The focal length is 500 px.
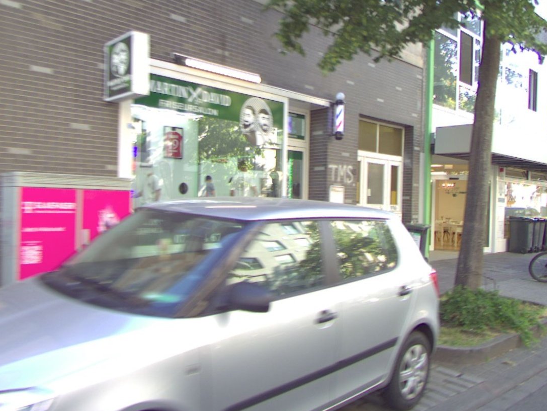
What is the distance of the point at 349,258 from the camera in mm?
3880

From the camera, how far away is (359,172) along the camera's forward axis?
10507mm

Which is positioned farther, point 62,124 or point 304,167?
point 304,167

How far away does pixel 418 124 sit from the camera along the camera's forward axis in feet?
40.0

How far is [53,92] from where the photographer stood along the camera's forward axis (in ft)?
19.1

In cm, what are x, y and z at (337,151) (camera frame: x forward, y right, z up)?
(992, 120, 101)

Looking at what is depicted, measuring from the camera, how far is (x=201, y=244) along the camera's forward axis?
2877 millimetres

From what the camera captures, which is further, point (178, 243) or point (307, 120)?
point (307, 120)

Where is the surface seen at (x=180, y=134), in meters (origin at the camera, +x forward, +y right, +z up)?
(13.19, -2.48, 1.82)

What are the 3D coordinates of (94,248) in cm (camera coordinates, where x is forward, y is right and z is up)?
(305, -113, -26)

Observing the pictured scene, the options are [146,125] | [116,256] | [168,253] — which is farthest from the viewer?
[146,125]

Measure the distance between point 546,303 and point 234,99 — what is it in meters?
5.37

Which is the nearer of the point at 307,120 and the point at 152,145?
the point at 307,120

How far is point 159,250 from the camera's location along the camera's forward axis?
2.82 metres

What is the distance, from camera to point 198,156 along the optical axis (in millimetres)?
13650

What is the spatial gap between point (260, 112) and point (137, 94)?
108 inches

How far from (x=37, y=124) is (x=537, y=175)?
17136 millimetres

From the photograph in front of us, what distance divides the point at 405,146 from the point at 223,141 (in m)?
4.45

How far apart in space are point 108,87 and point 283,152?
11.5 feet

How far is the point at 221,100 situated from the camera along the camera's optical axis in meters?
7.70

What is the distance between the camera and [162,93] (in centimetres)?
698

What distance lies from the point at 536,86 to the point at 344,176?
11652mm

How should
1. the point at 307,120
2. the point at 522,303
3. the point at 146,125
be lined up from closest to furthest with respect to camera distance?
the point at 522,303 → the point at 307,120 → the point at 146,125
